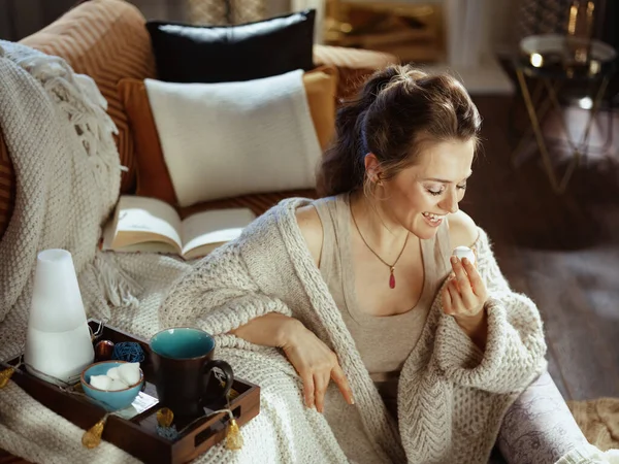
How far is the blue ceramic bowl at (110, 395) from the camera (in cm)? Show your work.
Opposite edges: (80, 382), (143, 382)
Actual size ~ 9.5 cm
Apparent size = 143 - 80 = 63 px
Focal length ~ 840 px
Distance from the camera = focal length * actual size / apparent size = 840 * 9.5 / 63 = 126.7 cm
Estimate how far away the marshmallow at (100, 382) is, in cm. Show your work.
Opposite edges: (89, 381), (112, 381)
Actual size ~ 3.5 cm
Apparent size = 112 - 89 = 23 px
Distance from the camera = focal length * actual size / apparent size = 840 * 3.5 / 23 = 127.8 cm
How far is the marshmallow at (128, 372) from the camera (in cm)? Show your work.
Opposite edges: (116, 368), (140, 368)
Actual size ~ 3.7 cm
Apparent size = 140 - 116 = 24 px
Distance from the camera = focal length * actual size / apparent size = 840 * 3.7 / 24 = 129.5 cm
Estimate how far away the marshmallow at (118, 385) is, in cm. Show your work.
Opposite edges: (109, 386), (128, 386)
Actual size ~ 3.0 cm
Apparent size = 128 - 109 = 19 px
Distance from the camera = focal length * actual size / apparent size = 840 * 3.0 / 19 = 132.6 cm
